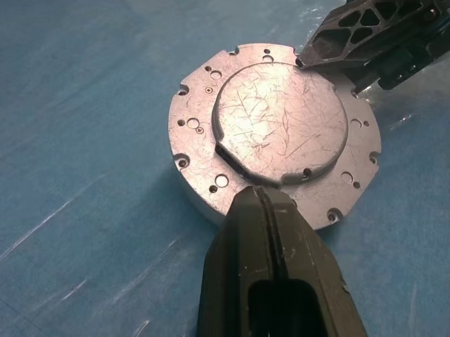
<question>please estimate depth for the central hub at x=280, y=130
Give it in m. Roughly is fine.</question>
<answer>0.12</answer>
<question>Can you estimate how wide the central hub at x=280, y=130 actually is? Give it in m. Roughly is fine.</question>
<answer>0.06</answer>
